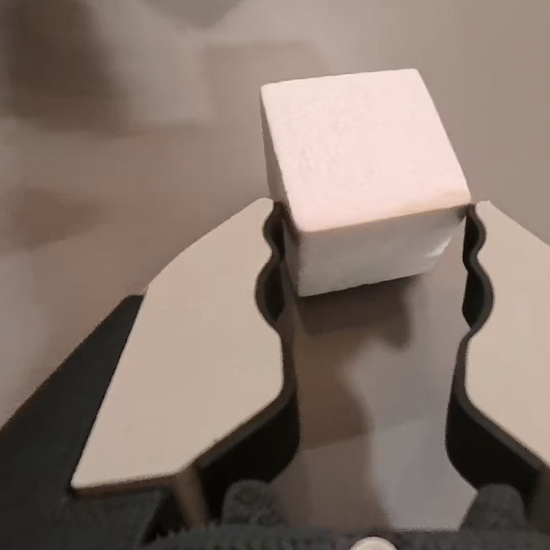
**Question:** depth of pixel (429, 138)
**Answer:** 13.0 centimeters

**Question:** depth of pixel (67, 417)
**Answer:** 8.0 centimeters

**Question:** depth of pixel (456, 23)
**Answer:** 21.7 centimeters

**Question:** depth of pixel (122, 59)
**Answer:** 21.4 centimeters

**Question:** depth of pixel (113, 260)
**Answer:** 18.3 centimeters

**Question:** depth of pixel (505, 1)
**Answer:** 22.2 centimeters

